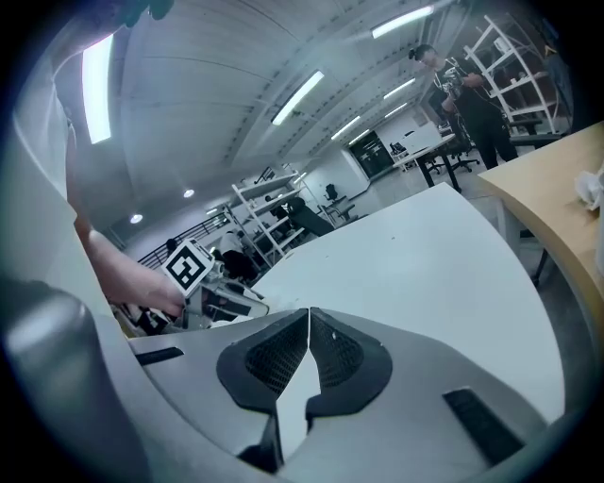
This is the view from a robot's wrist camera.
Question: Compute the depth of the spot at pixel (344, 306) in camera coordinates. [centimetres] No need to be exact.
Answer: about 20 cm

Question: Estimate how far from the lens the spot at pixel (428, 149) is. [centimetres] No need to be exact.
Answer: about 115 cm

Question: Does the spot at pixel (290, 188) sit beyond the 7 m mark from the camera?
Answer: no

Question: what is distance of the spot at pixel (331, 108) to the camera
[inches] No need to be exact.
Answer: about 107 in

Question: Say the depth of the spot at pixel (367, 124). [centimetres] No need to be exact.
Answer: about 442 cm

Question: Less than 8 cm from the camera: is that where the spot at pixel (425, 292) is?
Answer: no

